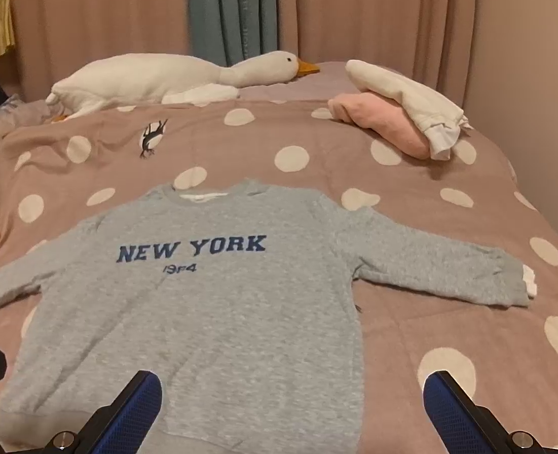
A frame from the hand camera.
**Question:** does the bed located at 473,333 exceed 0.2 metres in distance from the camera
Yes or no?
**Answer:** yes

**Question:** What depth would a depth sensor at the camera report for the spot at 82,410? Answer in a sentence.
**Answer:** The depth of the spot at 82,410 is 0.220 metres.

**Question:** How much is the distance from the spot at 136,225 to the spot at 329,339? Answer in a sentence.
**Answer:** The distance of the spot at 136,225 from the spot at 329,339 is about 0.358 metres.

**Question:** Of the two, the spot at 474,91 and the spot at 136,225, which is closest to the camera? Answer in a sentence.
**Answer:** Between the spot at 136,225 and the spot at 474,91, the nearer to the camera turns out to be the spot at 136,225.

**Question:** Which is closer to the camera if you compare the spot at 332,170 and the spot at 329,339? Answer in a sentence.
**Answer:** Comparing the spot at 332,170 with the spot at 329,339, the nearer to the camera is the spot at 329,339.

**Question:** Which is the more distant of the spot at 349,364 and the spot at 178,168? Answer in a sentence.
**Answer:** For the spot at 349,364 versus the spot at 178,168, the deeper object is the spot at 178,168.

